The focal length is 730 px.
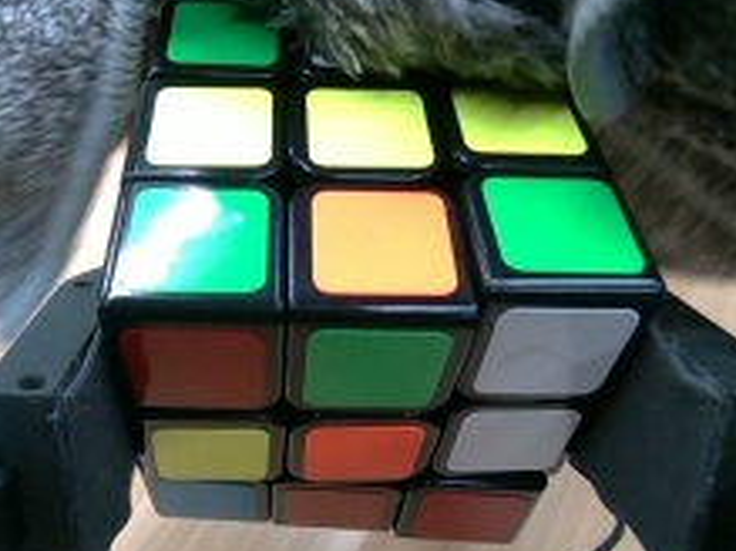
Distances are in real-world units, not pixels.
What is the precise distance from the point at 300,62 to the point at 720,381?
0.066m

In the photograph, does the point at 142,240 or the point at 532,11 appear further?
the point at 532,11

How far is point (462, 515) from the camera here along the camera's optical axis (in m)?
0.115

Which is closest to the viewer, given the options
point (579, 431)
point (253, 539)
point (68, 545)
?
point (68, 545)

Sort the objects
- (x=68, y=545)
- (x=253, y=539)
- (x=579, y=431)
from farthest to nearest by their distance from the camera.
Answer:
(x=253, y=539) → (x=579, y=431) → (x=68, y=545)

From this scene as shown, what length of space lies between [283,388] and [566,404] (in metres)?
0.035

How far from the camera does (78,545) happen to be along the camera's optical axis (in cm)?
7.2

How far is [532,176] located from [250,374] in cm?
4.1

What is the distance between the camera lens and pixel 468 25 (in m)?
0.101

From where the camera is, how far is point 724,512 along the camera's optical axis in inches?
3.01

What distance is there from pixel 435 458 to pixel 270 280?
0.122 feet

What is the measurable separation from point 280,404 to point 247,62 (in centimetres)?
4.6

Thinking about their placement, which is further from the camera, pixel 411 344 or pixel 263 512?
pixel 263 512

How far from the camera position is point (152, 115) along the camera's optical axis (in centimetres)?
9.2

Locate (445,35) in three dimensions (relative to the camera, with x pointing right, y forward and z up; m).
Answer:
(0.009, 0.096, 0.031)

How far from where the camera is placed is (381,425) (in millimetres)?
92

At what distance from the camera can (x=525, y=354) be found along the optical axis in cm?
8.6

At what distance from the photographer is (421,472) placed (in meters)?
0.105

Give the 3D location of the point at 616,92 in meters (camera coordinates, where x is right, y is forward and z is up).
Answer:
(0.030, 0.093, 0.022)

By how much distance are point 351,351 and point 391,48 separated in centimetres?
4.2

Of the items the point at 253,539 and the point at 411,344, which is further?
the point at 253,539

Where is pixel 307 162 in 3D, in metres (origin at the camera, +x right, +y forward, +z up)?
(-0.008, 0.089, 0.014)

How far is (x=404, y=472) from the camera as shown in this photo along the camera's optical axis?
0.329 ft
